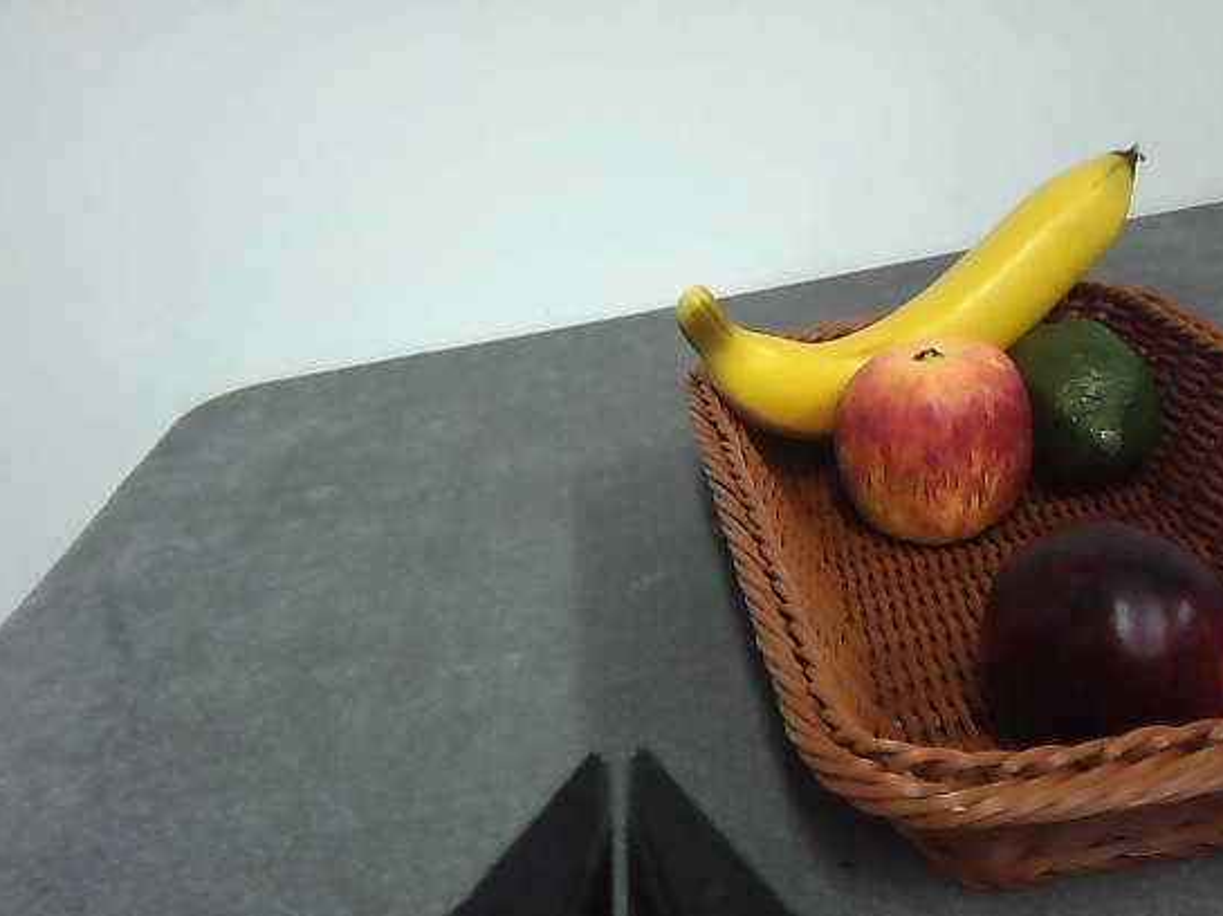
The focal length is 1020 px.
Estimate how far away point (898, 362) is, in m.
0.364
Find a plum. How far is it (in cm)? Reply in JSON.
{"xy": [1114, 634], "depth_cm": 24.7}
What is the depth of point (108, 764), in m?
0.372
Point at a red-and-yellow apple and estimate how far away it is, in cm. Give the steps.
Location: (934, 438)
Endpoints: (932, 342), (932, 544)
Span in the image = 544 - 342 = 202 px
Real span ≈ 7.2 cm
Depth = focal length · real span / span in the image = 1020 · 7.2 / 202 = 36.4 cm
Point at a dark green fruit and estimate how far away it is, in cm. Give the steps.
Location: (1087, 400)
Endpoints: (1073, 317), (1110, 486)
Span in the image = √((1110 - 1073)² + (486 - 317)²) = 173 px
Real span ≈ 6.8 cm
Depth = focal length · real span / span in the image = 1020 · 6.8 / 173 = 40.1 cm
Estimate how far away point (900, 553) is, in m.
0.380
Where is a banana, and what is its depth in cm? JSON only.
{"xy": [941, 301], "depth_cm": 41.4}
